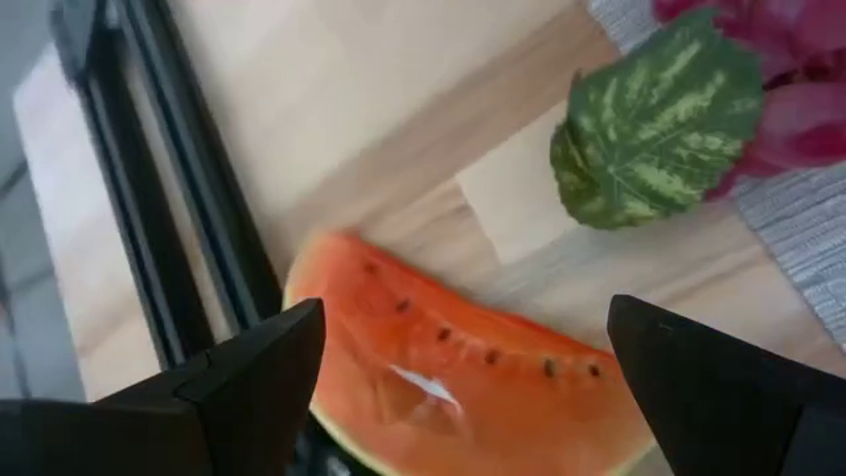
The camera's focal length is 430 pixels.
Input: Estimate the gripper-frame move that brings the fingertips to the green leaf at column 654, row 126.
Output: 0.044 m right / 0.047 m up / 0.009 m forward
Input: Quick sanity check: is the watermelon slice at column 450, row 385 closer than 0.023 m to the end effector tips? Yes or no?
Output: No
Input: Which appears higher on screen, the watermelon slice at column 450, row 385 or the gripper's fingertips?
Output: The gripper's fingertips
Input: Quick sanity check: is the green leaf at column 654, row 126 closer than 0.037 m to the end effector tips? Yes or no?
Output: No
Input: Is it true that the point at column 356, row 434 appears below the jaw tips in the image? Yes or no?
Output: Yes
